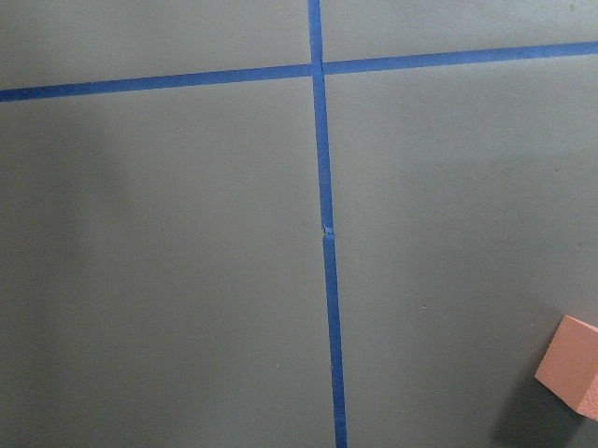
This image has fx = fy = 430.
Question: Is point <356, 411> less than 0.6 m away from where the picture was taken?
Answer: yes

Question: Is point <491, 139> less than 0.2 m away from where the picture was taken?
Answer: no

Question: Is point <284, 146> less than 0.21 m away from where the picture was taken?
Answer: no

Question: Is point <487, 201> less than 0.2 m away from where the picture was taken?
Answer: no

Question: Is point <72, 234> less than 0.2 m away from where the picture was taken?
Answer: no

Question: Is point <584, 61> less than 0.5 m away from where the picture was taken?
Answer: yes

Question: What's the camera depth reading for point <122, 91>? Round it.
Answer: ~0.36 m

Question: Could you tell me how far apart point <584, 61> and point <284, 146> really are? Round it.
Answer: ~0.25 m

